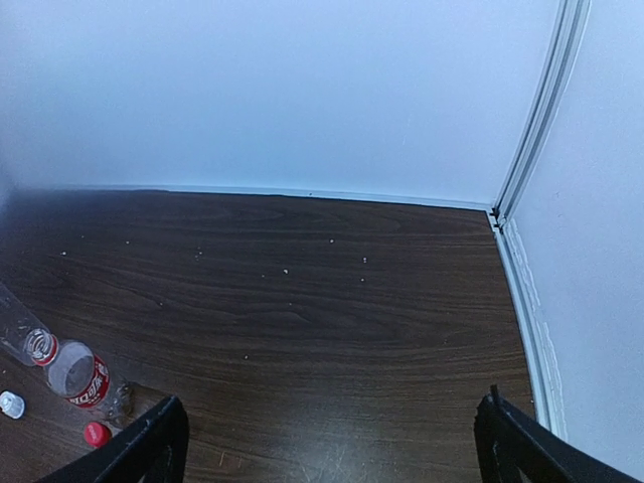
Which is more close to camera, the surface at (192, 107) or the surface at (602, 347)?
the surface at (602, 347)
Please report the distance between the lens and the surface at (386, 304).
approx. 0.437 m
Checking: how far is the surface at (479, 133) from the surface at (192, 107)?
approx. 0.465 m
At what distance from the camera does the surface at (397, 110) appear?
approx. 0.483 m
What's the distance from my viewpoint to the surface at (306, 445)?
approx. 0.313 m
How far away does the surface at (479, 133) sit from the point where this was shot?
approx. 0.492 m
